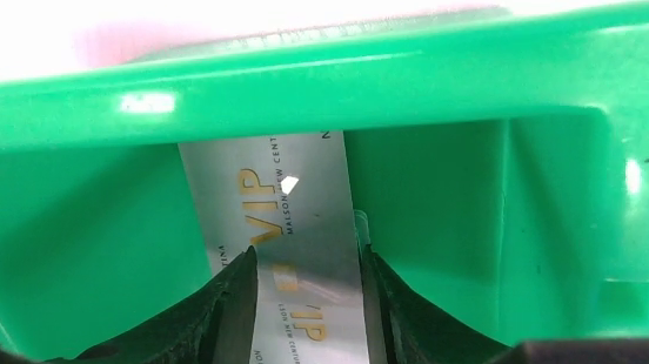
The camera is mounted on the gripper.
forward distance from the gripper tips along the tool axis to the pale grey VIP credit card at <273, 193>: 0.7 inches
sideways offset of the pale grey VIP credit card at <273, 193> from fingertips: left by 0.4 inches
